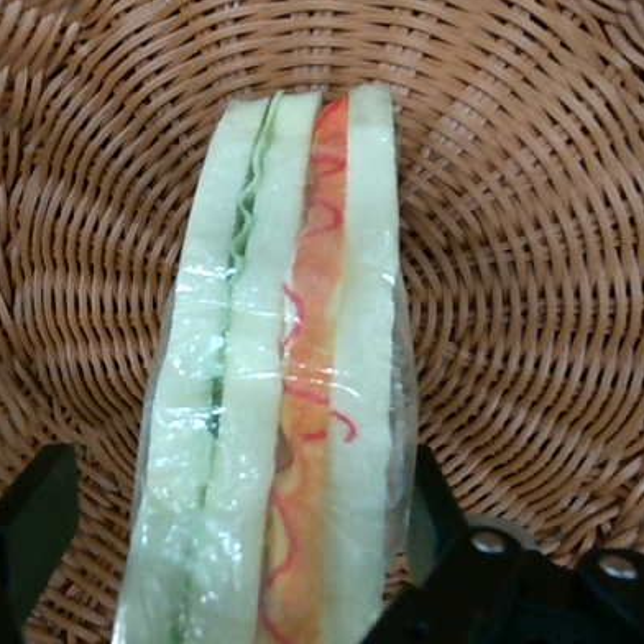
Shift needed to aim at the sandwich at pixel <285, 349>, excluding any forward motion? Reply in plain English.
Go 0.4 inches right and 1.5 inches up.
